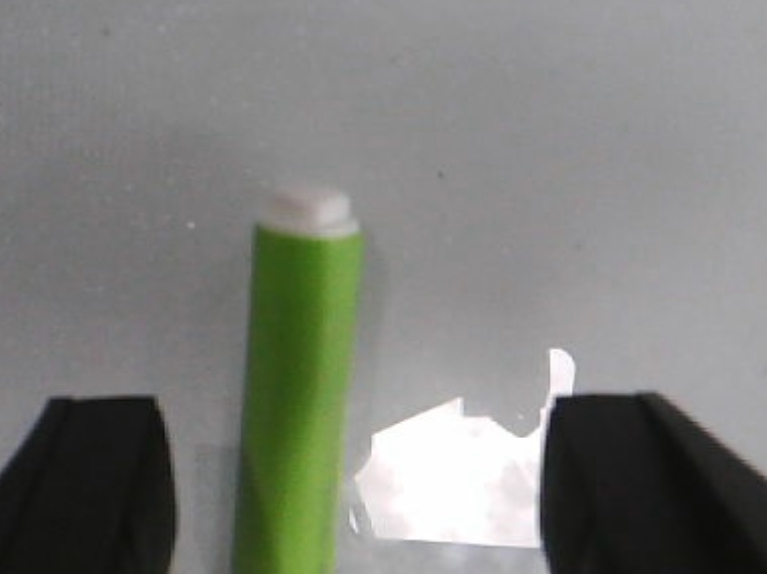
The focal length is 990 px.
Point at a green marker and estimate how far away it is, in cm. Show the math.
Position in the image: (306, 279)
Edge pixels: (242, 447), (340, 454)
Apparent span = sqrt((340 - 242)^2 + (454 - 447)^2) = 98 px
True span: about 1.5 cm
Depth = focal length * true span / apparent span = 990 * 1.5 / 98 = 15.2 cm
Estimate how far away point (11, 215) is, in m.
0.150
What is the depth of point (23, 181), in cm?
14.9
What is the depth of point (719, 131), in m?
0.153
